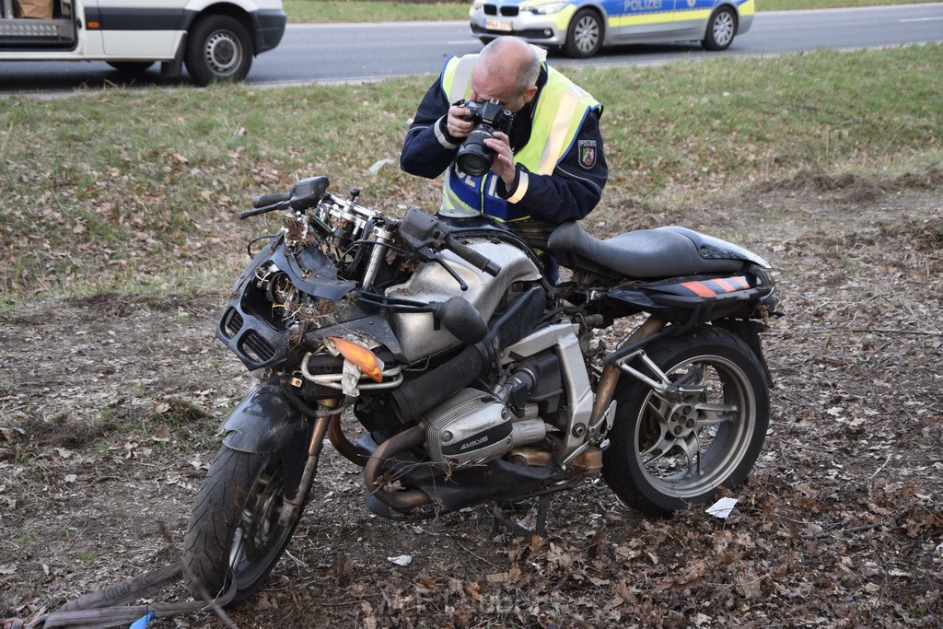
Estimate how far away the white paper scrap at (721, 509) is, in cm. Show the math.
Edges: (729, 497), (716, 518)
Real span ≈ 10.8 cm
Span in the image = √((729 − 716)² + (518 − 497)²) = 25 px
Focal length ≈ 950 px
Depth = focal length × real span / span in the image = 950 × 10.8 / 25 = 410.4 cm
